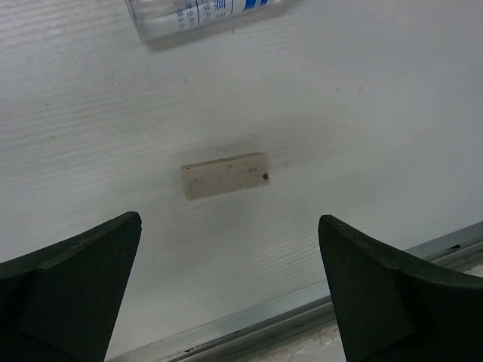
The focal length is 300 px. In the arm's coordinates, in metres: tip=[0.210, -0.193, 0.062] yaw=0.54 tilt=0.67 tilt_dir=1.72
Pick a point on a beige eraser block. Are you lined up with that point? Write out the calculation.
Beige eraser block: pixel (208, 179)
Going straight down, the gripper lands at: (212, 197)
Error right in the image ≈ -0.002 m
Error up in the image ≈ 0.012 m
Image right, in the arm's axes = (cos(yaw), sin(yaw)) = (cos(0.54), sin(0.54)) = (0.858, 0.514)
Image up, in the arm's axes = (-sin(yaw), cos(yaw)) = (-0.514, 0.858)
Move = error right × image right + error up × image up = -0.002 × (0.858, 0.514) + 0.012 × (-0.514, 0.858) = (-0.008, 0.009) m
New position = tip + move = (0.210, -0.193) + (-0.008, 0.009) = (0.202, -0.184) m
Length of the move = √((-0.008)² + 0.009²) = 0.012 m
Lined up (within 0.02 m)? 0.012 < 0.02, so yes
